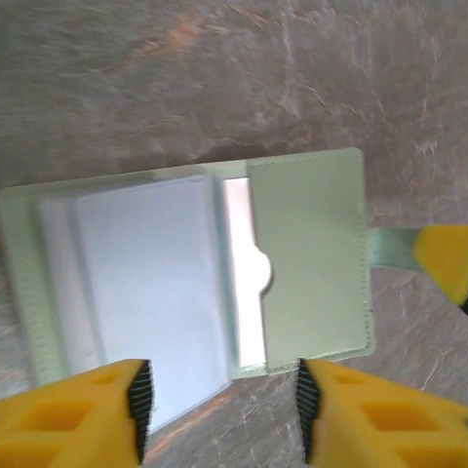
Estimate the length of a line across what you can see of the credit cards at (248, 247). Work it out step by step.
Physical span ≈ 9.3 cm
Opposite edges: (242, 179), (260, 367)
Span in the image = sqrt((260 - 242)^2 + (367 - 179)^2) = 189 px
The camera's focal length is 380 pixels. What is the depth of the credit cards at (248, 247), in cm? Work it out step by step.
Depth = focal length * physical span / span in the image = 380 * 9.3 / 189 = 18.7 cm
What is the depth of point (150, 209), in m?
0.147
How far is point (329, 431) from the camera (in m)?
0.069
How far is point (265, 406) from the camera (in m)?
0.206
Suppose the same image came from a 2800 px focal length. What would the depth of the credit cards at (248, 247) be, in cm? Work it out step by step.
Depth = focal length * physical span / span in the image = 2800 * 9.3 / 189 = 137.8 cm
